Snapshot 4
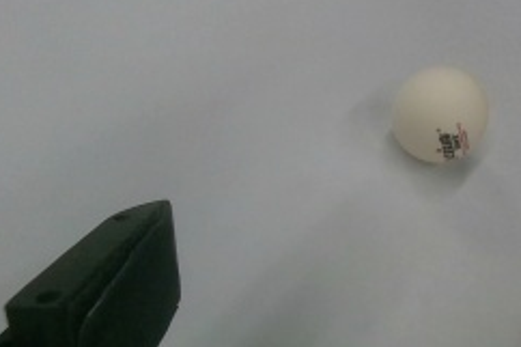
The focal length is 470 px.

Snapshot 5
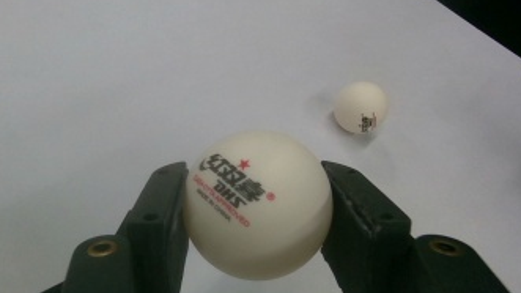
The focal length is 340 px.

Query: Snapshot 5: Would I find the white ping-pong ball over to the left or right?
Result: right
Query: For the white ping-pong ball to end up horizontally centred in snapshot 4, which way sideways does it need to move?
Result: left
